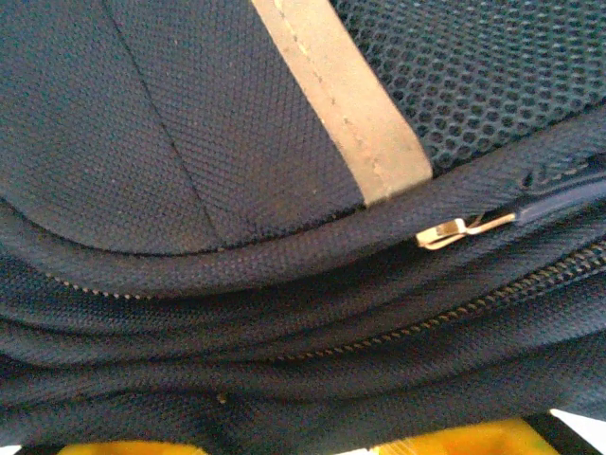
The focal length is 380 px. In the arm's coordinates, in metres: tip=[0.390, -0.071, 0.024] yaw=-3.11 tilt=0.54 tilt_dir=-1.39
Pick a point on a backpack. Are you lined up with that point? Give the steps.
Backpack: at (301, 227)
Going straight down, the gripper lands at: (306, 366)
Error right in the image ≈ 0.001 m
Error up in the image ≈ 0.032 m
Image right, in the arm's axes = (cos(yaw), sin(yaw)) = (cos(-3.11), sin(-3.11)) = (-1.000, -0.032)
Image up, in the arm's axes = (-sin(yaw), cos(yaw)) = (0.032, -1.000)
Move = error right · image right + error up · image up = 0.001 · (-1.000, -0.032) + 0.032 · (0.032, -1.000) = (0.000, -0.032) m
Target = tip + move = (0.390, -0.071) + (0.000, -0.032) = (0.390, -0.103) m
Distance to move = √(0.000² + (-0.032)²) = 0.032 m
Lined up (within 0.02 m)? 0.032 ≥ 0.02, so no
